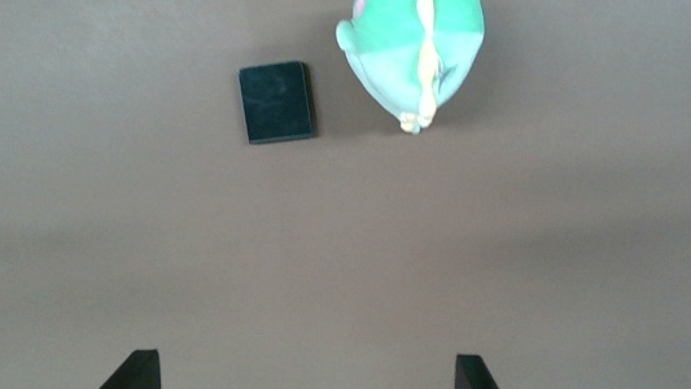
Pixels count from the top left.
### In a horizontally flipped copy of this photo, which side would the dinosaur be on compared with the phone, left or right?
Left

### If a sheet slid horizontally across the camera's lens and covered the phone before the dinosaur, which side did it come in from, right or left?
Left

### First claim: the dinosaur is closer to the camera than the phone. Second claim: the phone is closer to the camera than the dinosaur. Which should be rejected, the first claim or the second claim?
The second claim

